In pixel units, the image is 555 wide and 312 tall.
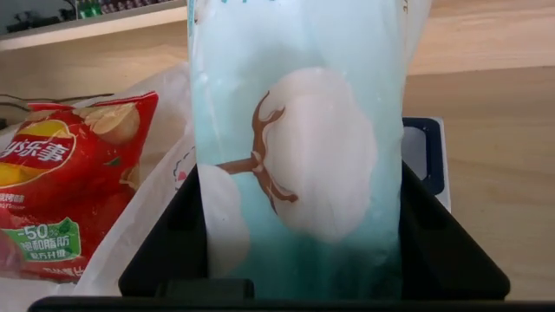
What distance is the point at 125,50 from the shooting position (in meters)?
0.580

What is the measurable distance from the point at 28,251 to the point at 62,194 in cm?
5.1

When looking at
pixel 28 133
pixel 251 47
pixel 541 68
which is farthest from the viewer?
pixel 541 68

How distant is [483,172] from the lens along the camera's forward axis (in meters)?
0.303

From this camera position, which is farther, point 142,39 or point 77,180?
point 142,39

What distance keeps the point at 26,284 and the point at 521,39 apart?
2.098ft

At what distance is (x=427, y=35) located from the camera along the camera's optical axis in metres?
0.442

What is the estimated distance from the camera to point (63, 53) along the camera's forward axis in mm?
620

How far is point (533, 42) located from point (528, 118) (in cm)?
14.0

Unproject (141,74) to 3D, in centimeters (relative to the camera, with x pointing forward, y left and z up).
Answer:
(61.0, 29.5, 17.5)

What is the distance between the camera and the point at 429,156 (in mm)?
239

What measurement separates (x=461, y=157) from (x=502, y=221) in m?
0.092

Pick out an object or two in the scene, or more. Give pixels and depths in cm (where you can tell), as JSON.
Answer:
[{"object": "chips bag", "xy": [60, 191], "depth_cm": 25.5}, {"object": "tissue pack", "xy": [298, 165]}]

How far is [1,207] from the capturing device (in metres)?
0.228

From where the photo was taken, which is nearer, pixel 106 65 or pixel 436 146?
pixel 436 146

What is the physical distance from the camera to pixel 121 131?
286 millimetres

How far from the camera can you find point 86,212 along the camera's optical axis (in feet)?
0.868

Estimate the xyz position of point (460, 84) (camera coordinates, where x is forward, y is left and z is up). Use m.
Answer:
(0.453, -0.290, 0.113)
